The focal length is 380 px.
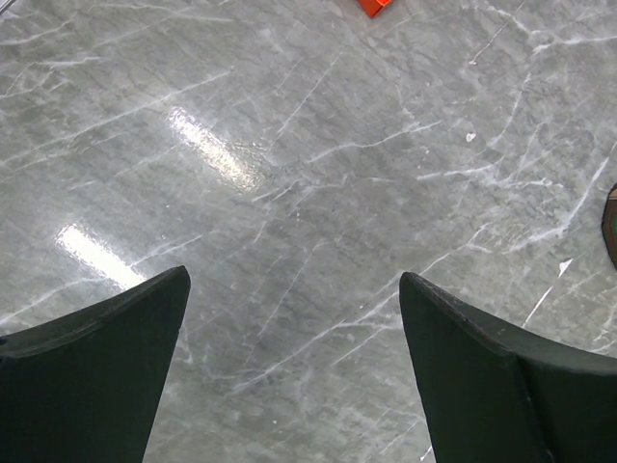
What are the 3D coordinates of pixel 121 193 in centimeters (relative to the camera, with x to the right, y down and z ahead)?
(-14.0, -3.1, 28.4)

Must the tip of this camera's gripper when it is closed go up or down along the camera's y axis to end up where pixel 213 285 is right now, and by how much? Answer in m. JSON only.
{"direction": "down", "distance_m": 0.025}

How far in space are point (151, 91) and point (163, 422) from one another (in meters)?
0.263

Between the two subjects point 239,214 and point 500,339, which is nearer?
point 500,339

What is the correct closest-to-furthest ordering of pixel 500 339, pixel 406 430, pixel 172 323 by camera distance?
pixel 500 339 < pixel 172 323 < pixel 406 430

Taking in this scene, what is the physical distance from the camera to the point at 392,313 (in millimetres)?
348

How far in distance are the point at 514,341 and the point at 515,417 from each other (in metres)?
0.017

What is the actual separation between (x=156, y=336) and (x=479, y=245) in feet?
1.074

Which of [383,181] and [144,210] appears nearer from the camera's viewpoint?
[144,210]

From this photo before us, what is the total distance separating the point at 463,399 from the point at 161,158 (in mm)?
267

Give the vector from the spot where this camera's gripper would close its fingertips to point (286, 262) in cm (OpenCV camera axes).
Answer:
(-1.1, 0.7, 17.0)

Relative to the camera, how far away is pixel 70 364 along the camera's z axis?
3.03 inches

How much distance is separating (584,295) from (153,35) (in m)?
0.484

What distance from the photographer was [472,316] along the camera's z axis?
0.097 m

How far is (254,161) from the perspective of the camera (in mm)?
306

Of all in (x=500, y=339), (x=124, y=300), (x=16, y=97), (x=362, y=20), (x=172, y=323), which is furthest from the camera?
(x=362, y=20)

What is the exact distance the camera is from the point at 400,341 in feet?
1.156

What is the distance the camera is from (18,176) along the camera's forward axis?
10.49 inches

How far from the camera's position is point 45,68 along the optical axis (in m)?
0.265

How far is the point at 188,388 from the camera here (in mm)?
308

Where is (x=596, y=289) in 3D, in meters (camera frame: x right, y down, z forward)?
(0.316, 0.061, 0.407)

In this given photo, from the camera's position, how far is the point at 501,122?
36.1cm

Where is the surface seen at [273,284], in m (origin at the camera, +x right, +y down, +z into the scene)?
(-0.028, 0.042, 0.318)

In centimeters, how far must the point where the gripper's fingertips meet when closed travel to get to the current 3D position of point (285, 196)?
17.3

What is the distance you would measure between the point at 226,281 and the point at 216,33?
0.640 feet

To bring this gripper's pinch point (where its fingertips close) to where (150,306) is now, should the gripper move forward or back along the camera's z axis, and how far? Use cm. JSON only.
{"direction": "back", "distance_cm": 3.4}

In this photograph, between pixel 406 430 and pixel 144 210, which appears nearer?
pixel 144 210
